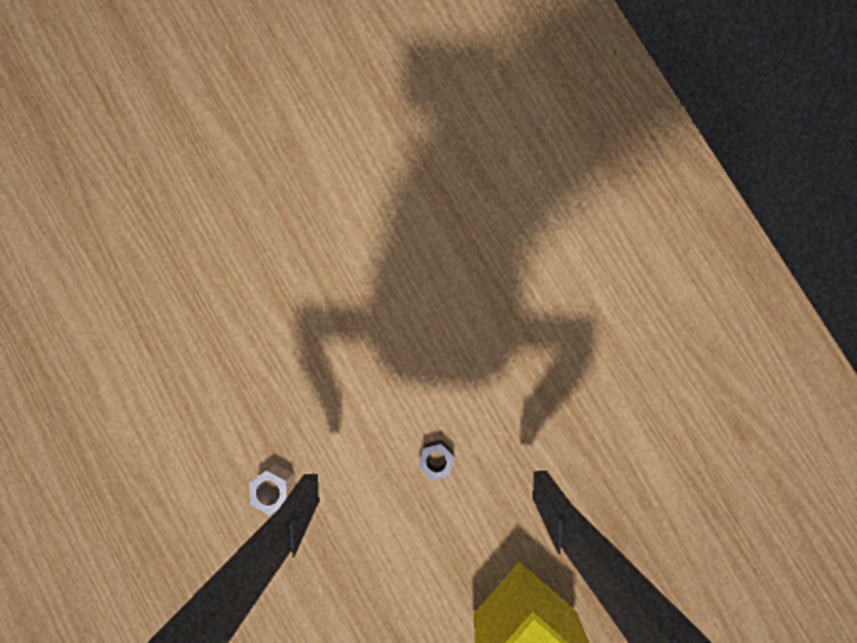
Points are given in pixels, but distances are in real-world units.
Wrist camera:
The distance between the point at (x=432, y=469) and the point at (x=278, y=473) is 3 inches.
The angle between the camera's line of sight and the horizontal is 86°.
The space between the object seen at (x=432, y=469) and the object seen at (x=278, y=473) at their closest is 3 inches.
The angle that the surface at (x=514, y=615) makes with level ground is 90°.
